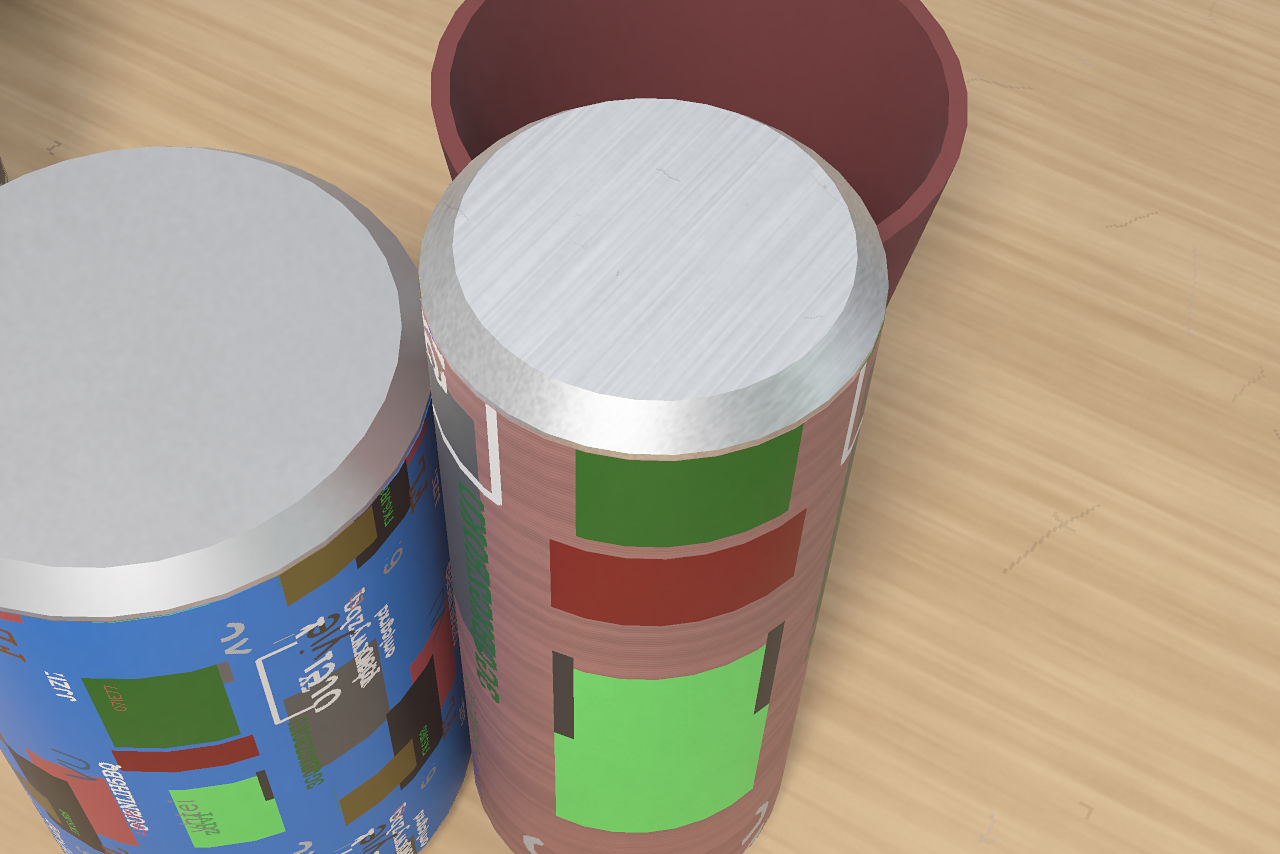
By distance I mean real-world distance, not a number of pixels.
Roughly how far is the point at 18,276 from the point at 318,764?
0.076 m

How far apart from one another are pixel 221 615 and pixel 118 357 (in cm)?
3.6

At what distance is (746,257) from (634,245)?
12 millimetres

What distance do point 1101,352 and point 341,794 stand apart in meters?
0.188

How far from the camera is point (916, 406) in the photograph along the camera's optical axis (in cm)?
34.9

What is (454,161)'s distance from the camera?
10.54 inches

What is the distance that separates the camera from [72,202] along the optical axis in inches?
8.92

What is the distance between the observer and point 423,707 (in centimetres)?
25.5

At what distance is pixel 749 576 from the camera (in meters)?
0.207

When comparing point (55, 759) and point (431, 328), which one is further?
point (55, 759)

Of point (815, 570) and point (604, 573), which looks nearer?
point (604, 573)

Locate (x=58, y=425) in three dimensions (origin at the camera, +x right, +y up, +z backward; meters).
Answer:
(-0.069, 0.000, -0.206)

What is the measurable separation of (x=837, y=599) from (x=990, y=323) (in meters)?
0.076

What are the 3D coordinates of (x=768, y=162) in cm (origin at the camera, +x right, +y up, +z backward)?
(1.5, 3.1, -20.1)

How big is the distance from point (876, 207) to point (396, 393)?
0.129 meters

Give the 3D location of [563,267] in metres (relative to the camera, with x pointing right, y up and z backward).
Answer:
(-0.008, 0.017, -0.191)

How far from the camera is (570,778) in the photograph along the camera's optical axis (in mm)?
249

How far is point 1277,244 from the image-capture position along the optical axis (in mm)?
378

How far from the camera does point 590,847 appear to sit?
10.51 inches

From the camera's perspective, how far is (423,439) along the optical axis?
0.215m
